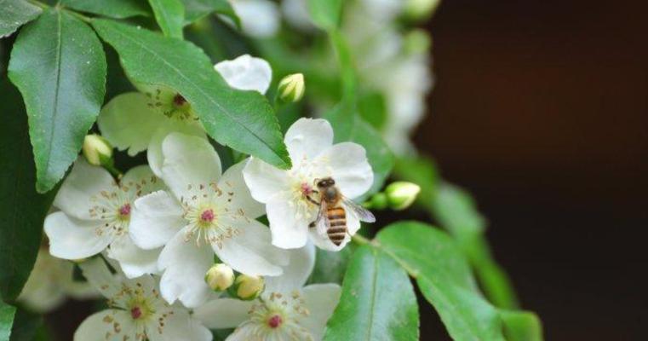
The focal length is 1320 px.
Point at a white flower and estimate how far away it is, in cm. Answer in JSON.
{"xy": [202, 222], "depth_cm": 26.2}
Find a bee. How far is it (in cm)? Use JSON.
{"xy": [335, 211], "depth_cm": 26.1}
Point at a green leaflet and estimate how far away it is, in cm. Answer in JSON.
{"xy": [200, 89], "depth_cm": 25.6}
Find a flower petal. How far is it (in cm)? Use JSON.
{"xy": [185, 270], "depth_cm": 25.8}
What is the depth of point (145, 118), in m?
0.270
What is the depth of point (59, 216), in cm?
26.6
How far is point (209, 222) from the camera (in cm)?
26.2
